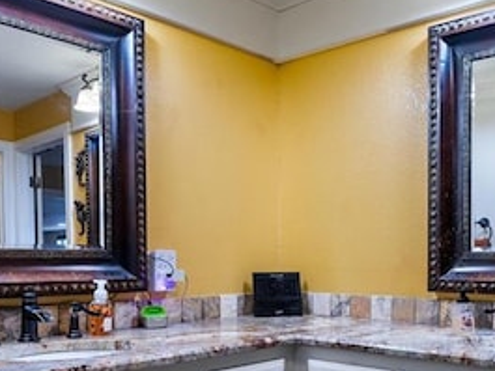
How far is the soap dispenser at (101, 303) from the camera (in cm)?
205.7
